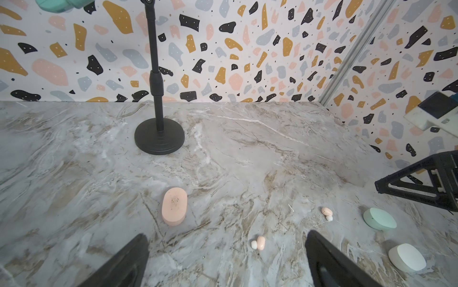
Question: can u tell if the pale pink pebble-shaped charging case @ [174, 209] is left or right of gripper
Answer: left

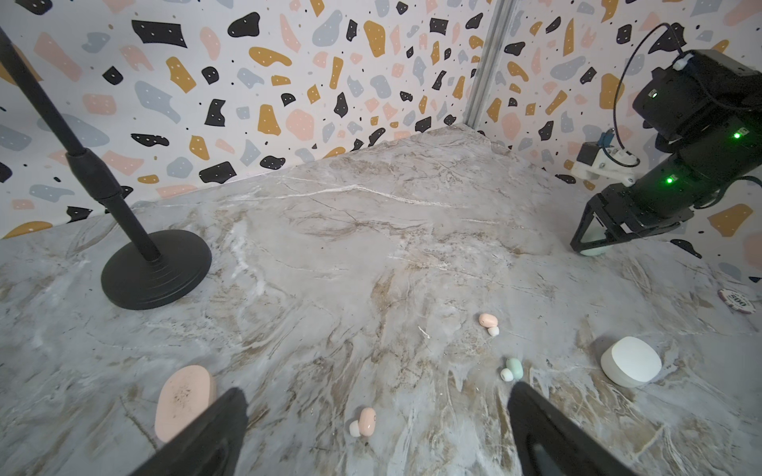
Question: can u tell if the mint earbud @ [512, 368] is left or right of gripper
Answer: right

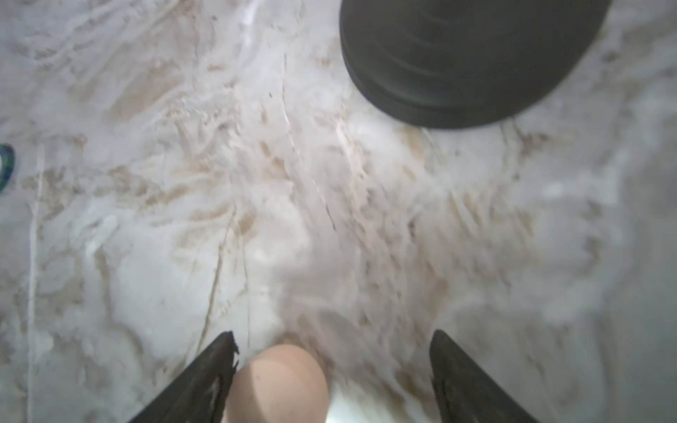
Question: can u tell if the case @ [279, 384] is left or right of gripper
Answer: left

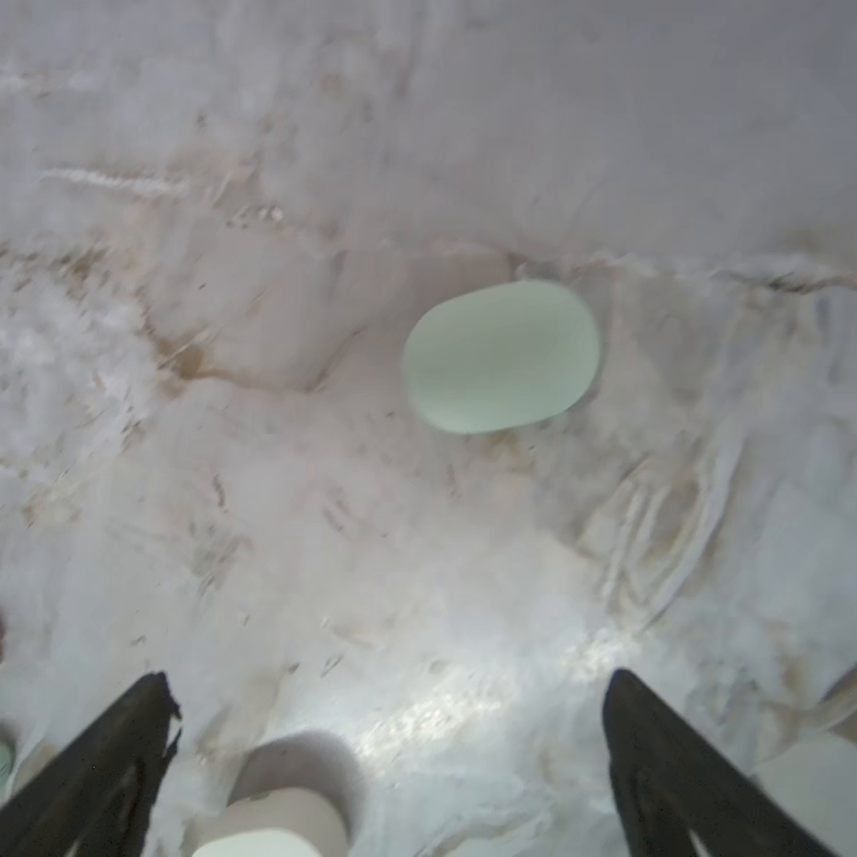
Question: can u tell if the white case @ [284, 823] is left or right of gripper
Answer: left

